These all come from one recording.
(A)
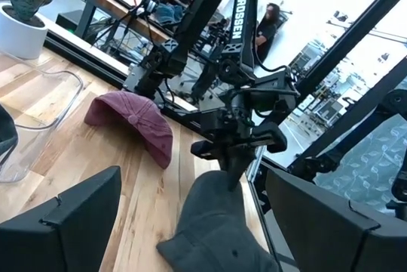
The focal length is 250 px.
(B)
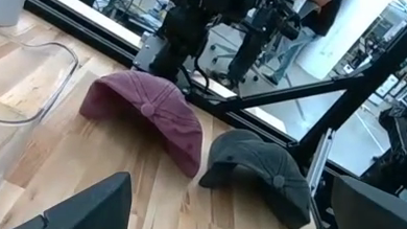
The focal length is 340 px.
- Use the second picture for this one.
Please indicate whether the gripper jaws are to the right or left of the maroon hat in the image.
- right
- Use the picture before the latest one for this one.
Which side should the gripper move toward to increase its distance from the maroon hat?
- right
